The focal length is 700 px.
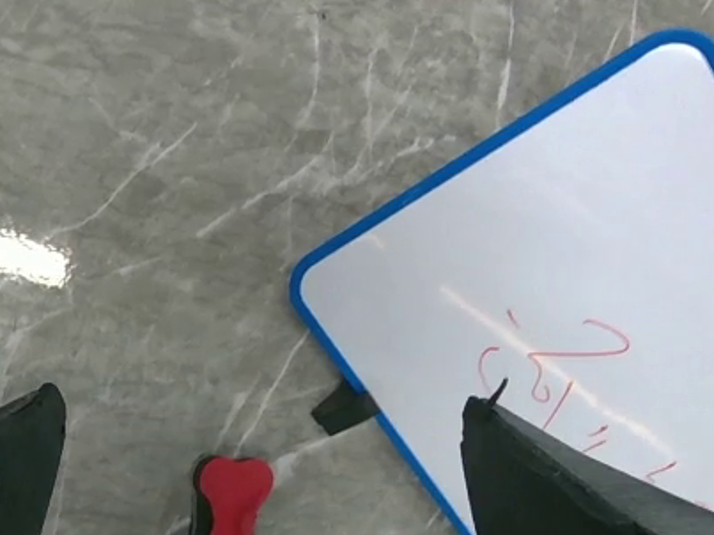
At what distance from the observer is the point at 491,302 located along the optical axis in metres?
0.338

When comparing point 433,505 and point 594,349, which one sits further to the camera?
point 433,505

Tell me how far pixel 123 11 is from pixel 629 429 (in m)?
0.325

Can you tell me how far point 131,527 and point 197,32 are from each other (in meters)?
0.252

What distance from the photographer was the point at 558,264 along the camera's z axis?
0.329 m

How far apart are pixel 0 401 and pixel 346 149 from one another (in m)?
0.222

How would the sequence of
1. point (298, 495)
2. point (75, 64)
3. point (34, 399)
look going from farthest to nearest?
point (298, 495), point (75, 64), point (34, 399)

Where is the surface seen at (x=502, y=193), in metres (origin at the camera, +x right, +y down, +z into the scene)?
(0.064, -0.032, 0.321)

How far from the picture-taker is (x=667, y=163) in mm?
310

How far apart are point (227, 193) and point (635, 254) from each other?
0.197 m

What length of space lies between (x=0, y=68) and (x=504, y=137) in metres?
0.232

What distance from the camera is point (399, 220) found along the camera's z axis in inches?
13.00

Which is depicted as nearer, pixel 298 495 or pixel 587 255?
pixel 587 255

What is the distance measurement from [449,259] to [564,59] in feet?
0.678

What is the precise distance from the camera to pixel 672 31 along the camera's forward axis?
0.297 m

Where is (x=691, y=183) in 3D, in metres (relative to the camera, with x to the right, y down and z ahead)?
(0.141, -0.035, 0.311)

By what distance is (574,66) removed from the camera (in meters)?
0.473

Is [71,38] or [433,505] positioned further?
[433,505]

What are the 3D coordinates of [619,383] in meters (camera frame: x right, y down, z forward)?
(0.126, 0.057, 0.344)

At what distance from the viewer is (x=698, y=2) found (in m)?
0.529

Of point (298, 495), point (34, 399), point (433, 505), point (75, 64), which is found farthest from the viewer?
point (433, 505)

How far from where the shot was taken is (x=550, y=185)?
1.042ft

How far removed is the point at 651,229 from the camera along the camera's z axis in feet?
1.048
